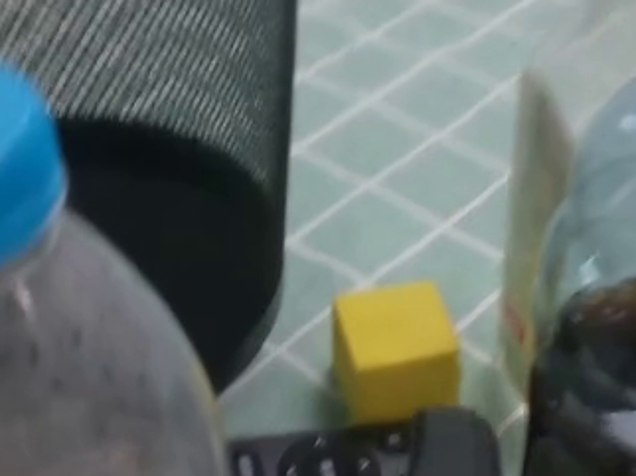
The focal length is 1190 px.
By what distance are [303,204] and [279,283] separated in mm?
59

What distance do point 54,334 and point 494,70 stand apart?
431 millimetres

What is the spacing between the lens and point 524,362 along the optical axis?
1.243 feet

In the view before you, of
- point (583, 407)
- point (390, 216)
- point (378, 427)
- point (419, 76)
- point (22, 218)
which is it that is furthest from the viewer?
point (419, 76)

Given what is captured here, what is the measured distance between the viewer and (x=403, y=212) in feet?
1.57

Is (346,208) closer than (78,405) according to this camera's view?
No

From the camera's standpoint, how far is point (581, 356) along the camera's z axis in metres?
0.24

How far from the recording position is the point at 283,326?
0.43 m

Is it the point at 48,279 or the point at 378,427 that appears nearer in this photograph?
the point at 48,279

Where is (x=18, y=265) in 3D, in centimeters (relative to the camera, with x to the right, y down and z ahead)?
(-3.7, 0.3, 15.0)

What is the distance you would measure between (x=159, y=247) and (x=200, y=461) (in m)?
0.19

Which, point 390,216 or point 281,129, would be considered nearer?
point 281,129

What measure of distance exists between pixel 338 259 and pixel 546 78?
16.3 centimetres

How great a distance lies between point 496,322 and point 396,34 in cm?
20.7

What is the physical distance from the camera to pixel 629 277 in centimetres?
23.0

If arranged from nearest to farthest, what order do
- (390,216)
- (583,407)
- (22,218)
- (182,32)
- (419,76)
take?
(22,218), (583,407), (182,32), (390,216), (419,76)

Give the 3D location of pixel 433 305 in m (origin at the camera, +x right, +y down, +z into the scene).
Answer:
(0.038, 0.022, 0.387)

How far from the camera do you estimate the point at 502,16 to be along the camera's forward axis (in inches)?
23.57

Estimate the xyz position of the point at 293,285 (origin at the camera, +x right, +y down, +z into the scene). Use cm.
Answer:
(-0.9, 1.8, 44.7)

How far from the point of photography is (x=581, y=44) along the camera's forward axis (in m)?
0.30

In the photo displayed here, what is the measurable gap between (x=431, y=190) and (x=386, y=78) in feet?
0.29

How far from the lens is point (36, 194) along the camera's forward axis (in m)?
0.15

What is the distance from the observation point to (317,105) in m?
0.54
